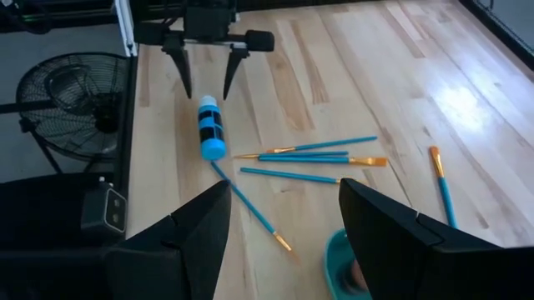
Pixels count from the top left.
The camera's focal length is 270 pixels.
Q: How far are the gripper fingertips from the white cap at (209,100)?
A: Roughly 320 mm.
